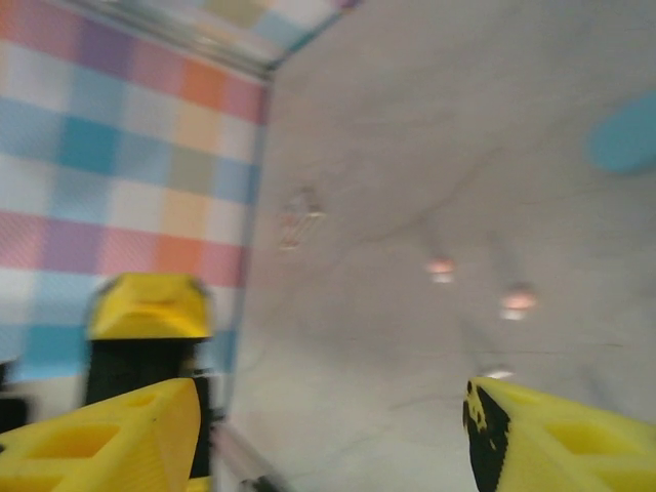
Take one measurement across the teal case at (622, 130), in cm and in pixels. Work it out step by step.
Real span ≈ 4.5 cm
Opposite edges: (622, 106), (622, 172)
Span in pixels = 172 − 106 = 66 px
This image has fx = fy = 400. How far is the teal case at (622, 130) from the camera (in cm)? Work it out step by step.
Depth = focal length × real span / span in pixels = 400 × 4.5 / 66 = 27.3 cm
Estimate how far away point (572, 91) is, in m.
0.316
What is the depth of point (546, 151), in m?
0.326
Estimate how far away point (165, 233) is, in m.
0.757
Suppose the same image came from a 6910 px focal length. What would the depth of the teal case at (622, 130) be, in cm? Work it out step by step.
Depth = focal length × real span / span in pixels = 6910 × 4.5 / 66 = 471.1 cm
